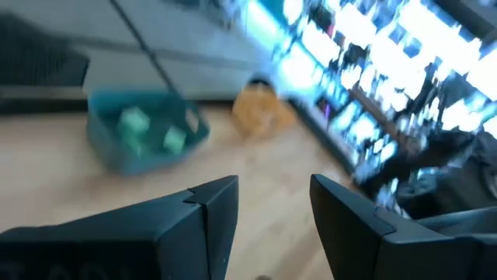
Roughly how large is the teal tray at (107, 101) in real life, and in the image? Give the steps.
Actual size ~ 16.2 cm
Edges: (87, 132), (209, 132)
Size in pixels = 209 - 87 = 122 px
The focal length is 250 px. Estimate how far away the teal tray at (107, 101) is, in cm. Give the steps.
Distance from the camera = focal length * actual size / size in pixels = 250 * 16.2 / 122 = 33.2 cm
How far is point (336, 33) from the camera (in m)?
4.136
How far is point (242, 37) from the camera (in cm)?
391.7
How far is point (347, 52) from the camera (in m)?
4.086
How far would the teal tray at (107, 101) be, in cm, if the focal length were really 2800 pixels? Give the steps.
Distance from the camera = focal length * actual size / size in pixels = 2800 * 16.2 / 122 = 371.8 cm
